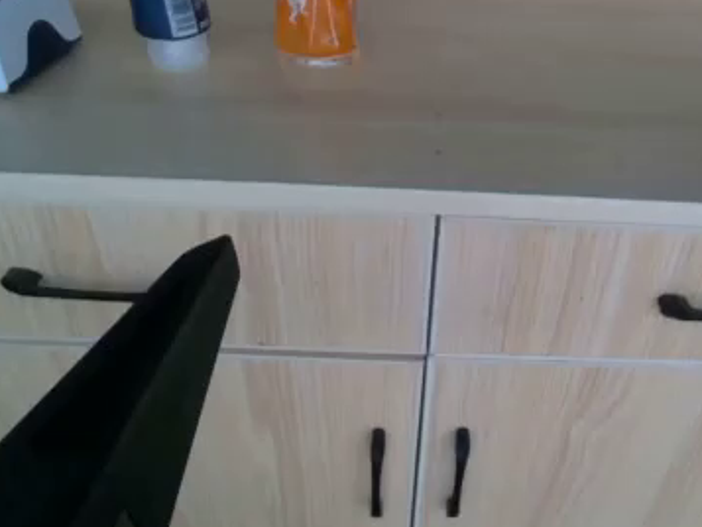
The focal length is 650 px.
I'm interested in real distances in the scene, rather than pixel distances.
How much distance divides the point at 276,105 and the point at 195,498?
0.418 metres

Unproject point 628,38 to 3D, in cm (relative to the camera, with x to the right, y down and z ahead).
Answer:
(27.2, -22.2, 60.4)

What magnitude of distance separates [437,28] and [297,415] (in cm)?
38.3

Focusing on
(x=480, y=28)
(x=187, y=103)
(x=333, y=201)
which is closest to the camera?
(x=333, y=201)

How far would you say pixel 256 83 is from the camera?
1.720 ft

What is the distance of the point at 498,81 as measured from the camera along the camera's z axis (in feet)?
1.751

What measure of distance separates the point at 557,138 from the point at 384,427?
296mm

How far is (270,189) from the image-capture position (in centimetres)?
41.9

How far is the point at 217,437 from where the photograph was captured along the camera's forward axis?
0.604 metres

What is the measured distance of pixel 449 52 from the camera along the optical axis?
57.6 cm

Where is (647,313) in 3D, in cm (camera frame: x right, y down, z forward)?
(23.6, 4.0, 48.5)

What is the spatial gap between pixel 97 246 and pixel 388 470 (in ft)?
1.127

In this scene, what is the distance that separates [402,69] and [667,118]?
221 millimetres

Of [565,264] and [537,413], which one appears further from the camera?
[537,413]

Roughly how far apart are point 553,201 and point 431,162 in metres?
0.087

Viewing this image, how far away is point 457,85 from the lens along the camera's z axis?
526mm

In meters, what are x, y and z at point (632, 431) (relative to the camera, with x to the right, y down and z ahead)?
(0.270, 0.162, 0.584)

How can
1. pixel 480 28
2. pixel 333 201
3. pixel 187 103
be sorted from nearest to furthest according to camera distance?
pixel 333 201 < pixel 187 103 < pixel 480 28

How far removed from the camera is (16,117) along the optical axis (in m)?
0.485

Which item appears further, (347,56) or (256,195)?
(347,56)

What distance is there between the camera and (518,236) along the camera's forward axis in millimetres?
435

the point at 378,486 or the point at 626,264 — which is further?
the point at 378,486

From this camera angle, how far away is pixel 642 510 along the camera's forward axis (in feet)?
2.223
